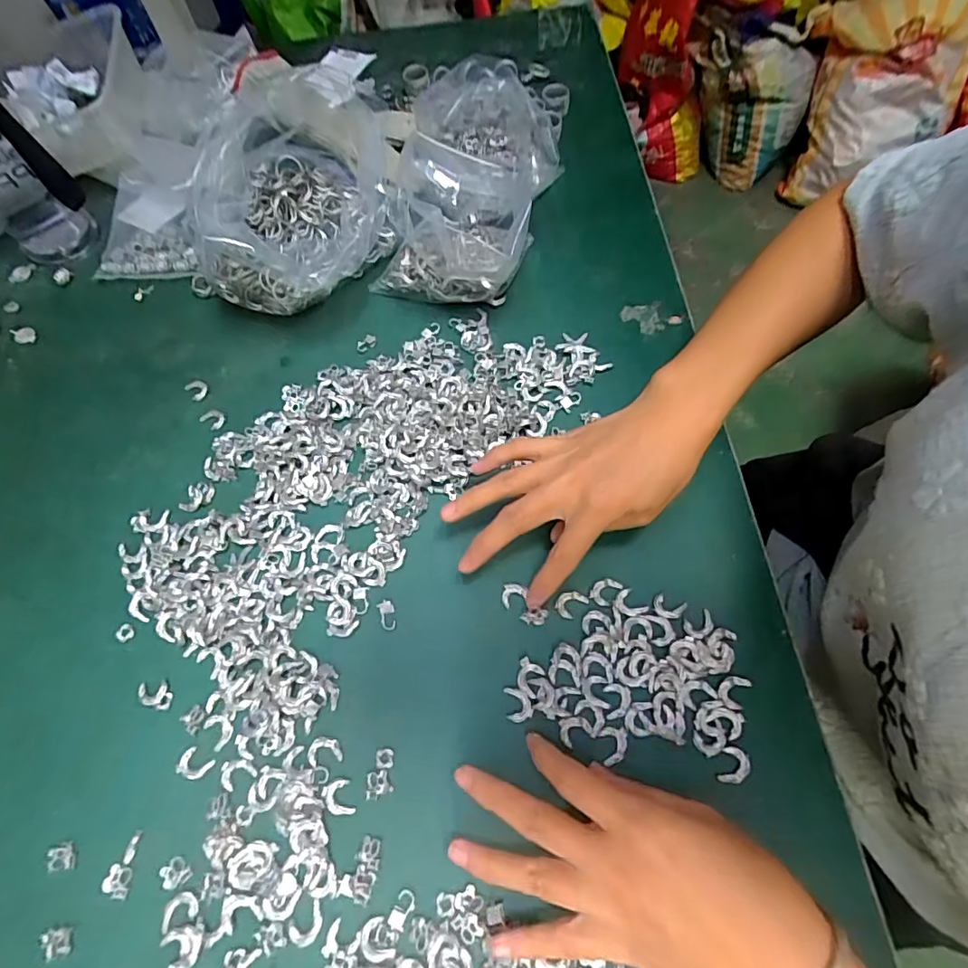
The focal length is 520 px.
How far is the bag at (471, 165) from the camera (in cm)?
42.0
